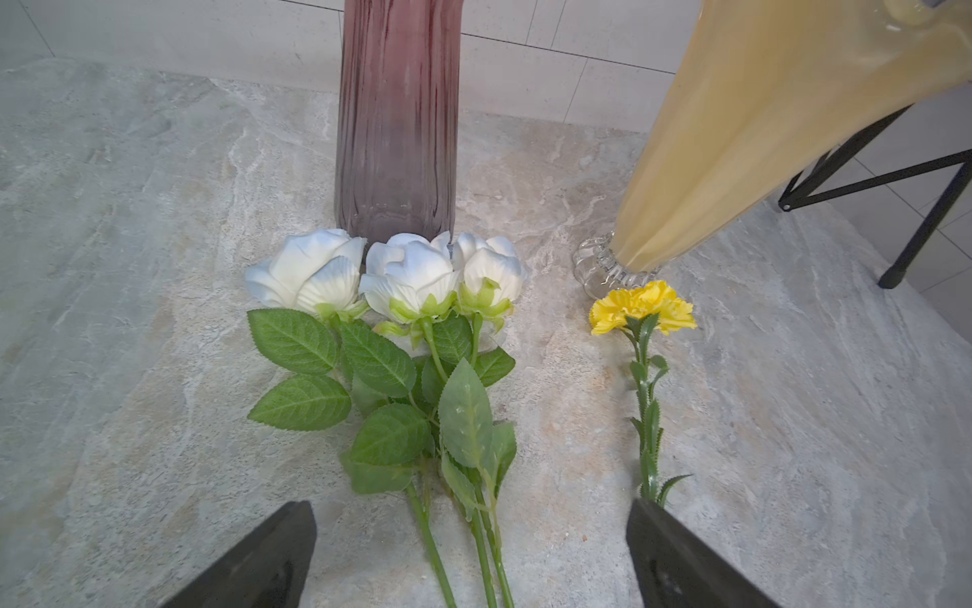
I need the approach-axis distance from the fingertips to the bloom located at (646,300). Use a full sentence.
The axial distance from the jaws to the bloom located at (646,300) is 17.5 cm.
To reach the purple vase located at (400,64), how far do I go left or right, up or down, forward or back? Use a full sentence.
Along the gripper's own axes, the purple vase is offset from the fingertips by 4.1 cm left, 12.0 cm up and 16.6 cm forward.
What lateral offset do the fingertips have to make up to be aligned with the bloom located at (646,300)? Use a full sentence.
The lateral shift required before the jaws line up with the bloom located at (646,300) is 13.2 cm right.
